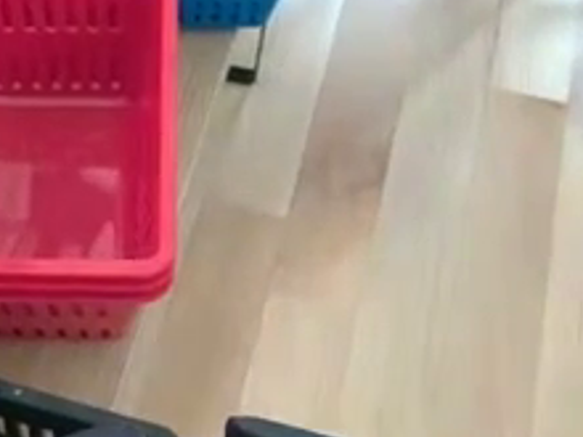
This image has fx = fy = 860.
Of the spot at pixel (282,80) and the spot at pixel (178,385), the one in front from the camera's view is the spot at pixel (178,385).
The depth at the spot at pixel (218,133) is 55 centimeters.
The distance from the camera to the spot at pixel (480,11) exceeds that to the spot at pixel (282,192) by 12 centimeters.
The vector from the spot at pixel (218,133) to the spot at pixel (282,192) has a length of 6 centimeters.
Measured from the camera, the spot at pixel (226,199) is 52 centimeters away.
Along the camera's viewing axis, the spot at pixel (205,231) is 50 centimeters out.
The direct distance between the spot at pixel (226,199) and the spot at pixel (282,80) works out to 11 centimeters.
